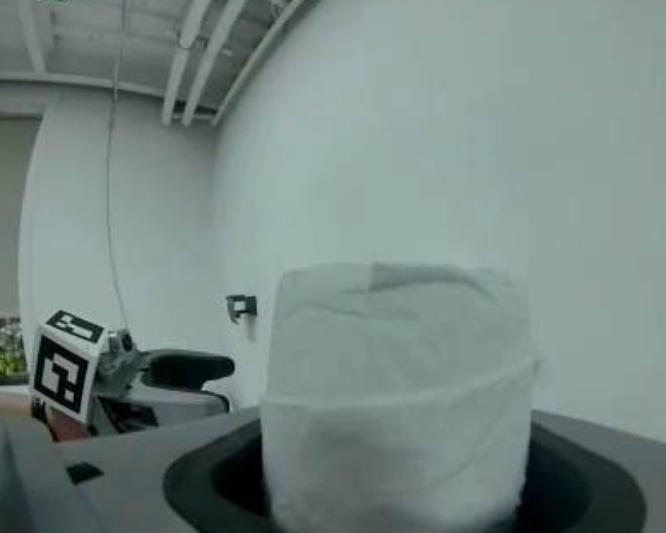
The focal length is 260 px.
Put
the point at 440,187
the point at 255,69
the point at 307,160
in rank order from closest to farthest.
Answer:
the point at 440,187, the point at 307,160, the point at 255,69

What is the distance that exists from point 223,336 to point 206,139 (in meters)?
1.752

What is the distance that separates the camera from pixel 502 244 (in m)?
0.370

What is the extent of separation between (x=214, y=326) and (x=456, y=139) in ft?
7.442

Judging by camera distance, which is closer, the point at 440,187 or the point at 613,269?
the point at 613,269

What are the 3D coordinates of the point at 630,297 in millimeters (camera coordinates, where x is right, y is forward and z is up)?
(394, 203, -39)

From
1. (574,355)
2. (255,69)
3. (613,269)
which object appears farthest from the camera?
(255,69)

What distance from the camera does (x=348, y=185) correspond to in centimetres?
71.1

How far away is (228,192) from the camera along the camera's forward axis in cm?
178.3

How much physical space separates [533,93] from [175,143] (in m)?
2.671

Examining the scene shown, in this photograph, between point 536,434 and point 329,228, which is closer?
point 536,434

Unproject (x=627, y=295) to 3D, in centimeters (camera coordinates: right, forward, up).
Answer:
(39.1, 20.8, -3.6)

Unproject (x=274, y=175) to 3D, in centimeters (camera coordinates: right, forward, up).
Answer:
(-26.4, 113.8, 39.8)

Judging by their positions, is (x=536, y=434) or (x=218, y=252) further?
(x=218, y=252)

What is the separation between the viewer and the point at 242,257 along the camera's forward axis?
1470 millimetres

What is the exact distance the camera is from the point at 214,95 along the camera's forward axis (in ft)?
6.824

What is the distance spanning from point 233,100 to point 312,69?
1379 mm

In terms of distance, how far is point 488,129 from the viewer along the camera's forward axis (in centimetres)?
38.5

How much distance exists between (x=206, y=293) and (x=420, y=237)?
83.58 inches

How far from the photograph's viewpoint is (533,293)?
32.5 centimetres

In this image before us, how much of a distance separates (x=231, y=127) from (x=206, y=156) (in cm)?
53.8

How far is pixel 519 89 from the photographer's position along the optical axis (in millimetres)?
331

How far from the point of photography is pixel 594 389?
23.1 cm
